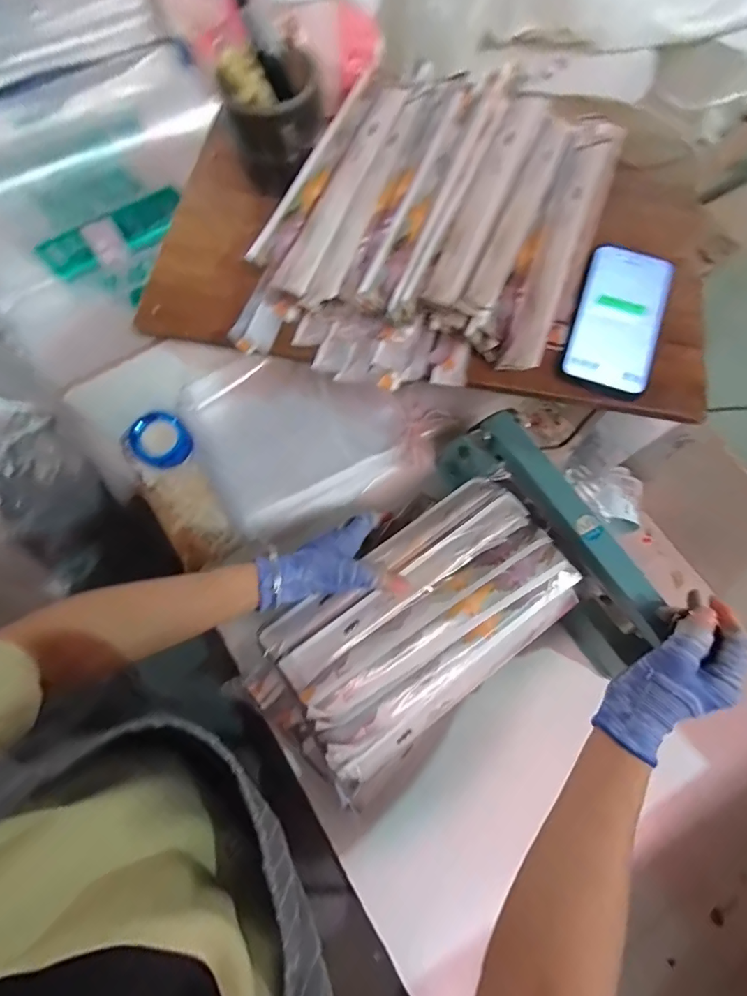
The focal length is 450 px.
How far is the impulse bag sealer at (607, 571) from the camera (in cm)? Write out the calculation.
Opposite edges: (466, 434), (646, 653)
Real size across the line of sight ≈ 29.7 cm
Size in pixels = √((646 - 466)² + (653 - 434)²) = 283 px
Distance = focal length · real size / size in pixels = 450 · 29.7 / 283 = 47.2 cm
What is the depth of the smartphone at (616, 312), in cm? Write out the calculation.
Opposite edges: (638, 252), (598, 391)
Real size across the line of sight ≈ 13.8 cm
Size in pixels = √((638 - 598)² + (391 - 252)²) = 145 px
Distance = focal length · real size / size in pixels = 450 · 13.8 / 145 = 42.8 cm
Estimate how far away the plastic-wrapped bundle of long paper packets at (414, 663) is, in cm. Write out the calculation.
Opposite edges: (288, 739), (532, 515)
Real size across the line of sight ≈ 31.3 cm
Size in pixels = √((532 - 288)² + (739 - 515)²) = 331 px
Distance = focal length · real size / size in pixels = 450 · 31.3 / 331 = 42.6 cm
